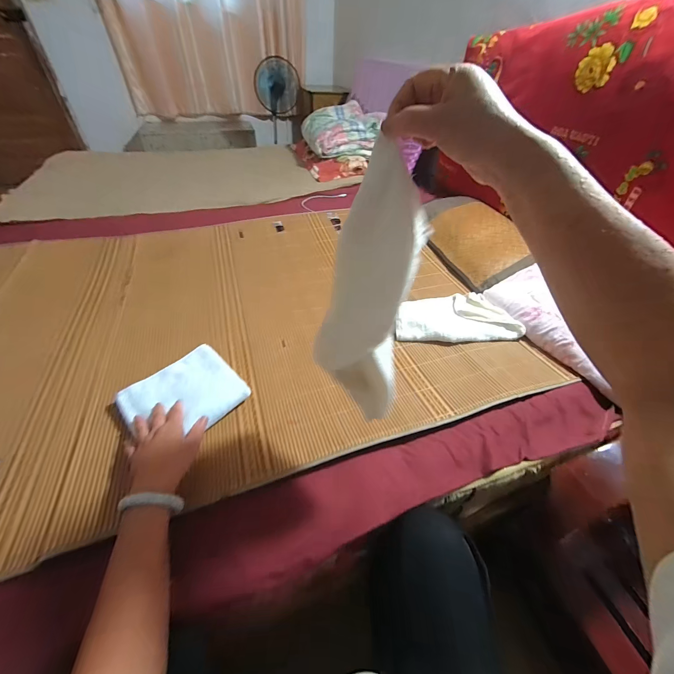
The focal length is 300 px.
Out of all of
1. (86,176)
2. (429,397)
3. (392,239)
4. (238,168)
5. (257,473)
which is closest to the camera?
(392,239)

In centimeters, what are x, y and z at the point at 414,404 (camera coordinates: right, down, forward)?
(15.6, 13.6, 59.8)

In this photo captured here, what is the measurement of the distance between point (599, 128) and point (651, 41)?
0.171 metres

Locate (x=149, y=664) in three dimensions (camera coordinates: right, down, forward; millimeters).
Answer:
(-189, 330, 301)

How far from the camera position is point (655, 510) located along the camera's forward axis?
0.601ft

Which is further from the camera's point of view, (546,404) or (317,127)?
(317,127)

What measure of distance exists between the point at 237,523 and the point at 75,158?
1.751m

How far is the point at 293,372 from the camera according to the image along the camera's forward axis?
655 millimetres

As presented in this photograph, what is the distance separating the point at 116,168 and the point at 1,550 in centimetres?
155.8

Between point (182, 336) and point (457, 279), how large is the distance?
32.34 inches

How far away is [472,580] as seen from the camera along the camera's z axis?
1.394 feet

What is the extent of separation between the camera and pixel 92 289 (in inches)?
32.71

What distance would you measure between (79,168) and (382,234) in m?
1.712

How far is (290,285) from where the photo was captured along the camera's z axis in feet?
3.021

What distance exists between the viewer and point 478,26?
4.547 ft

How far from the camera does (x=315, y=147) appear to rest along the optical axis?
161.5cm

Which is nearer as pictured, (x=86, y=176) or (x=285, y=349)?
(x=285, y=349)

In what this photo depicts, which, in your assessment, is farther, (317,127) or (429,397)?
(317,127)

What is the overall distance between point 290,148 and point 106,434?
209.2 cm

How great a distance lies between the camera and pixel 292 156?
1846 mm

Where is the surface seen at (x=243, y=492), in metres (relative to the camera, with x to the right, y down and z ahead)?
(-0.143, 0.239, 0.459)

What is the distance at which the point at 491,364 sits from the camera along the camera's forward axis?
68.7cm

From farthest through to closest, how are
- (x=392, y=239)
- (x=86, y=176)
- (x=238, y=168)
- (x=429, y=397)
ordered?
(x=238, y=168) > (x=86, y=176) > (x=429, y=397) > (x=392, y=239)
